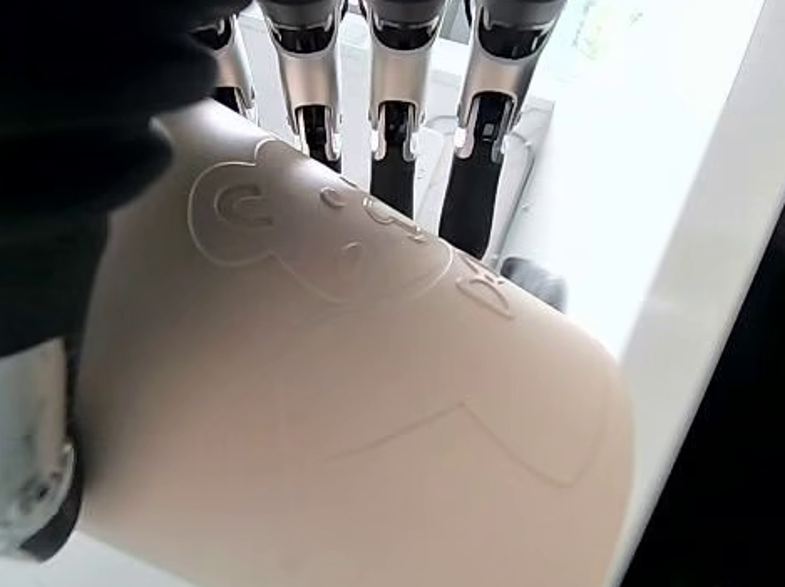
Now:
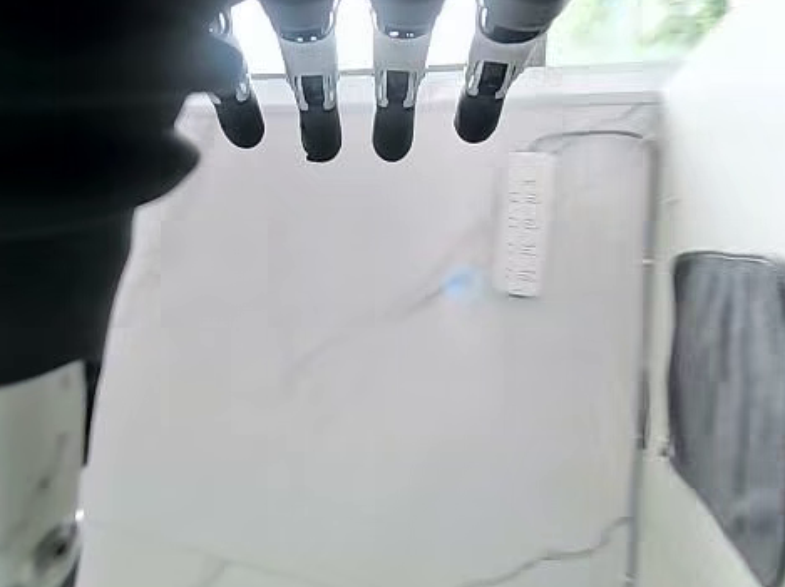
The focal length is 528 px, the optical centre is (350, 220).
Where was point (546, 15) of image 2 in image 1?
on the gripper
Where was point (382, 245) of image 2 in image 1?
hidden
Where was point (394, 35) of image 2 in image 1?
on the gripper
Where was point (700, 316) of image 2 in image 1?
hidden
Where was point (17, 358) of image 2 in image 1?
on the gripper
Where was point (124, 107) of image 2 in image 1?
on the gripper
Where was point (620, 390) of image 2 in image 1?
hidden
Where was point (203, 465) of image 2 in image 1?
out of view
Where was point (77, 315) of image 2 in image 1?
on the gripper
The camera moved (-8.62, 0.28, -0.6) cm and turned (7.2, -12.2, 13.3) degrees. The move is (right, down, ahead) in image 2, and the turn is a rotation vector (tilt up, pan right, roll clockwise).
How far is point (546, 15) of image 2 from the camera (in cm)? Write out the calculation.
In image 1: it moves with the camera, so can't triangulate
Depth by eye ≈ 11.3 cm
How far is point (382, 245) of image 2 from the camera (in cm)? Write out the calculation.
In image 1: hidden, so can't triangulate
Depth by eye ≈ 90.4 cm
